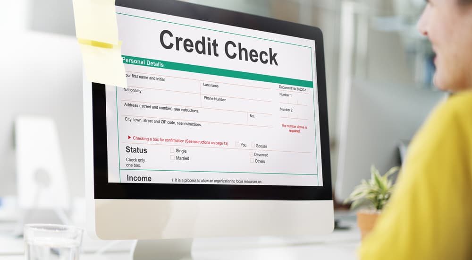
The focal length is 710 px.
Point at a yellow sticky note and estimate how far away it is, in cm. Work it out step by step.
Location: (104, 65)
Endpoints: (79, 45), (126, 82)
Size in the image = sqrt((126 - 79)^2 + (82 - 45)^2) = 60 px
Real size ≈ 9.8 cm
Distance = focal length * real size / size in the image = 710 * 9.8 / 60 = 116.0 cm
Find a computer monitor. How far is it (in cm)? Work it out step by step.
Location: (377, 128)
Endpoints: (334, 196), (409, 85)
Size in the image = sqrt((409 - 334)^2 + (196 - 85)^2) = 134 px
Real size ≈ 34.1 cm
Distance = focal length * real size / size in the image = 710 * 34.1 / 134 = 180.7 cm
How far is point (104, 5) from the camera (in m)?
1.172
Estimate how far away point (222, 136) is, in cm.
123.3
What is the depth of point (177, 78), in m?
1.212
